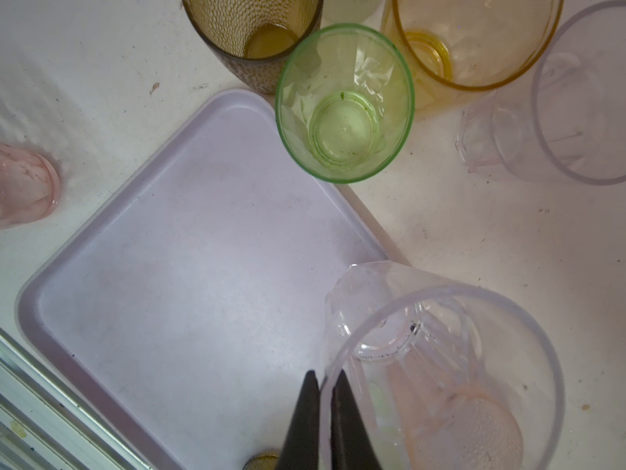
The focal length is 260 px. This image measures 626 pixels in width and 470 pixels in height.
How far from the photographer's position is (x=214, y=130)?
219 millimetres

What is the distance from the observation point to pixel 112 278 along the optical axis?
23.1 cm

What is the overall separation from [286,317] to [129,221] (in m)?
0.15

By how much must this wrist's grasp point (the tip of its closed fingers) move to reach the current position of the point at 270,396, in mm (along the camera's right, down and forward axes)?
(-43, 87, 147)

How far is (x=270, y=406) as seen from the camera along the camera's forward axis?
0.798 feet

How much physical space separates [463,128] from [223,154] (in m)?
0.20

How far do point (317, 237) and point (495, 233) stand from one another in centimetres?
15.8

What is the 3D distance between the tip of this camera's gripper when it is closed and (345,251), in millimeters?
140

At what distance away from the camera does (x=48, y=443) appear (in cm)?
25.0

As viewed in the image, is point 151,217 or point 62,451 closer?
point 151,217

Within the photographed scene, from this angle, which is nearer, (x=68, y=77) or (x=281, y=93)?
(x=281, y=93)

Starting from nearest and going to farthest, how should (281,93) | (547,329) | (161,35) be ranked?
(281,93) < (161,35) < (547,329)

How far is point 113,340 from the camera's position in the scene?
237mm

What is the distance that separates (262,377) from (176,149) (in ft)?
0.65

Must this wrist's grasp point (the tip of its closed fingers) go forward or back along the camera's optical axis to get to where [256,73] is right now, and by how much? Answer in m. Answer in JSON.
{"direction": "forward", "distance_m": 0.058}

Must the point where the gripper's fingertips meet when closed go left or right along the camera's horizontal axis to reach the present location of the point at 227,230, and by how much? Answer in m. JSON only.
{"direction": "left", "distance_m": 0.078}

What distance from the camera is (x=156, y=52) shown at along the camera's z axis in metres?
0.21

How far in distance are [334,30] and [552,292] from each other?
27.3 centimetres

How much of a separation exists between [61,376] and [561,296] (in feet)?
1.45

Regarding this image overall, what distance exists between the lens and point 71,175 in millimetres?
223

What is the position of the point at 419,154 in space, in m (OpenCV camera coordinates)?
(0.090, -0.064, 0.219)

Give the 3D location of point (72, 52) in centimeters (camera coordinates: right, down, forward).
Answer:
(-18.7, -13.2, 21.2)

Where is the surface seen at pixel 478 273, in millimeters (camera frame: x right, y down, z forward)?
(149, 33, 230)

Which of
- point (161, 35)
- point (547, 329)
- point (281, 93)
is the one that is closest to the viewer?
point (281, 93)

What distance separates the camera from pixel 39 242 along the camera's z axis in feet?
0.75

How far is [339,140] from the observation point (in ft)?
0.71
